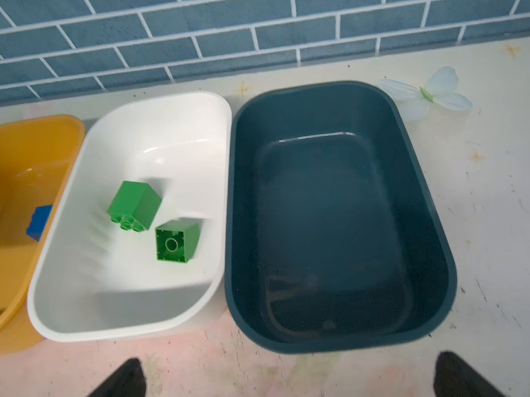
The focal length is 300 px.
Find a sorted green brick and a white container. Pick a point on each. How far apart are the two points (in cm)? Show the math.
Sorted green brick: at (134, 206), depth ~ 31.5 cm
White container: at (104, 292), depth ~ 30.0 cm
Offset across the image ~ 8.2 cm
Depth offset = 31.5 - 30.0 = 1.5 cm
Distance = sqrt(offset across the image**2 + depth offset**2) = sqrt(8.2**2 + 1.5**2) = 8.3 cm
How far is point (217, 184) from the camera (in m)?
0.35
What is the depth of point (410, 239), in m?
0.28
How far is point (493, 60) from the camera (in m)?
0.41
